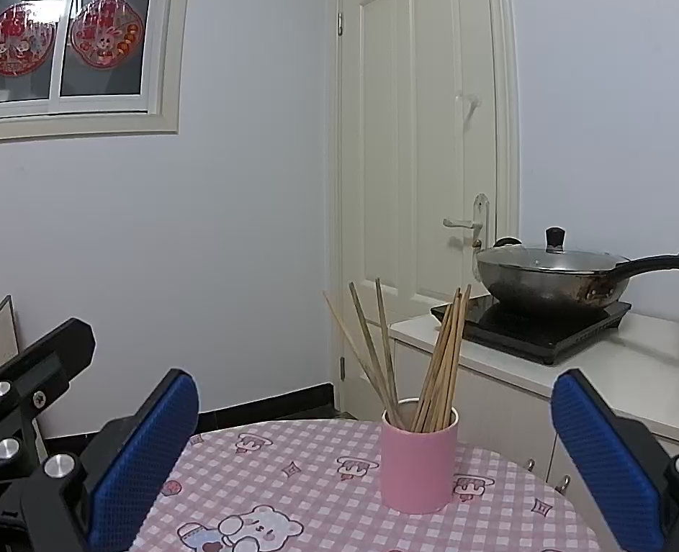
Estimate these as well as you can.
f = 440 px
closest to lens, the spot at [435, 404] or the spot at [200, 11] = the spot at [435, 404]
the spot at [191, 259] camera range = 1.70 meters
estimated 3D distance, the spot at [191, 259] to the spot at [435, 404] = 1.43 meters
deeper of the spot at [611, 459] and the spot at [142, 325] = the spot at [142, 325]
